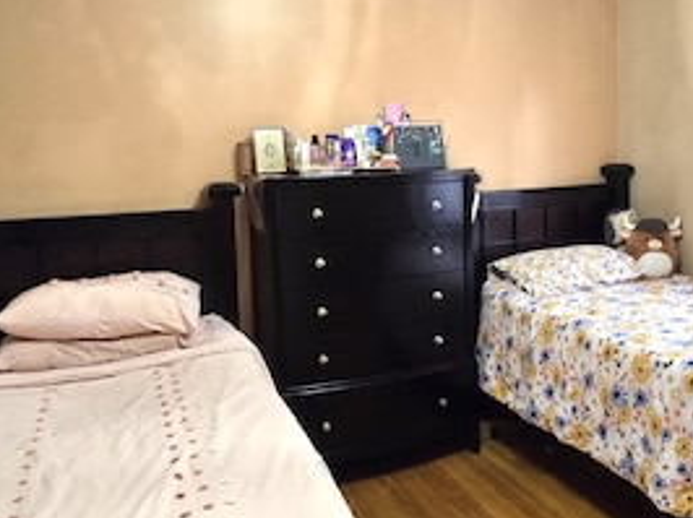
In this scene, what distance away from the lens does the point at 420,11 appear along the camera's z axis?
3174mm

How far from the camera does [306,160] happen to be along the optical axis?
293 centimetres

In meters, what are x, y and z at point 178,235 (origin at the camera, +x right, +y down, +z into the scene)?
(-0.64, -0.11, 2.94)

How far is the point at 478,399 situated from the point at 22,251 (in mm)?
1935

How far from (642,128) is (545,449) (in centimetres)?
174

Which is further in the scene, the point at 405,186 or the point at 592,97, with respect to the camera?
the point at 592,97

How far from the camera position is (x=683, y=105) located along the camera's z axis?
3141mm

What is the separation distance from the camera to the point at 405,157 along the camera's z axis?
3099 millimetres

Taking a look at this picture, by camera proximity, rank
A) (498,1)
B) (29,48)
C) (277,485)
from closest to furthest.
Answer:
(277,485) < (29,48) < (498,1)

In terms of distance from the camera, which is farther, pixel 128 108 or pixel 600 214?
pixel 600 214

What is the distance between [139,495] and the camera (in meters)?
1.52

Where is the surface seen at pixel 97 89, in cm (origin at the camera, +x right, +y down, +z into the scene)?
(-92, -66, 282)

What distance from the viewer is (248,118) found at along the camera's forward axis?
301 centimetres

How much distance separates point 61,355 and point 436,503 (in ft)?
4.69

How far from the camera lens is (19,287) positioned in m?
2.77

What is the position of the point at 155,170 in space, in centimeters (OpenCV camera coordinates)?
(-73, -37, 294)

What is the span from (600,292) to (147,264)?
1.88 m

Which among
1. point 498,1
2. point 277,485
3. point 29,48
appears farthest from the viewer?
point 498,1

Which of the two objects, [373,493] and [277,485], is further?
[373,493]

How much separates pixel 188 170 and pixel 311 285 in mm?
709

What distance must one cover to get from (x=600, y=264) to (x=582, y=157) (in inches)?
28.9

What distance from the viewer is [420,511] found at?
2687 millimetres

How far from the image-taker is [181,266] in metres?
2.95
